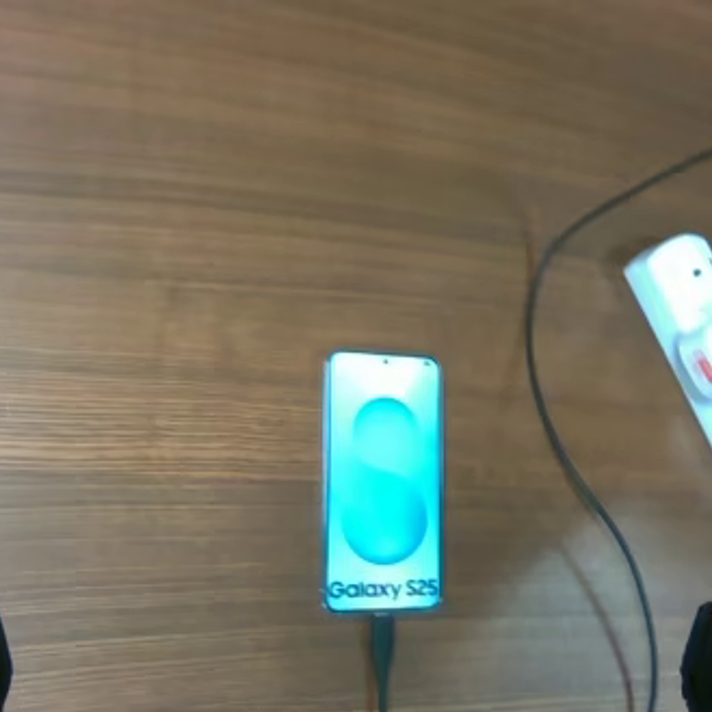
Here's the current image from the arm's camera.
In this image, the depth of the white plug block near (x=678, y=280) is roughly 0.47 metres.
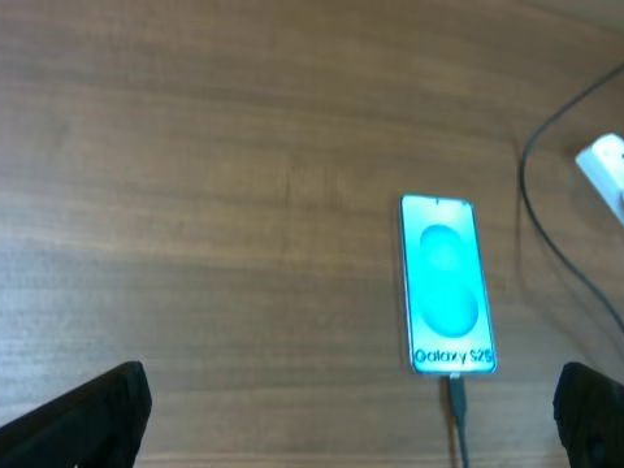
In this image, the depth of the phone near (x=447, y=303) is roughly 0.33 metres.
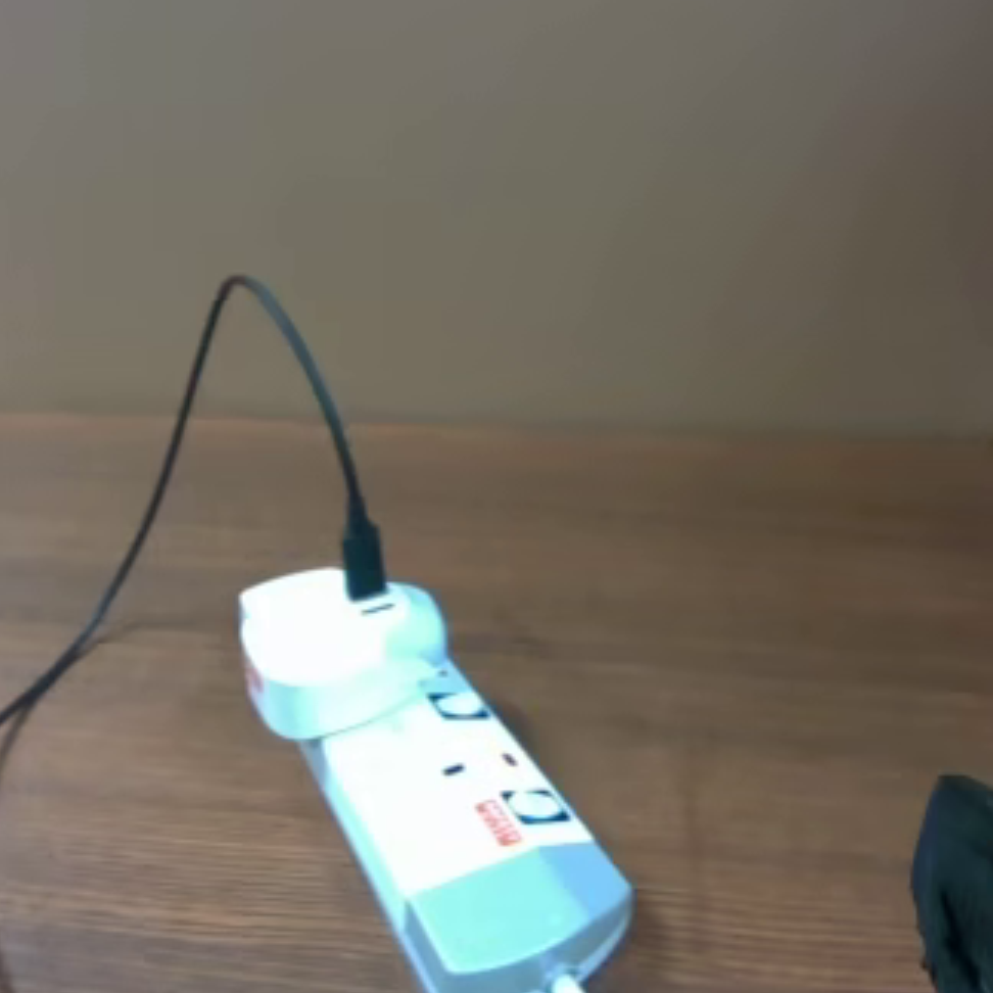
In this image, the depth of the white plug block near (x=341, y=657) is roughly 0.34 metres.
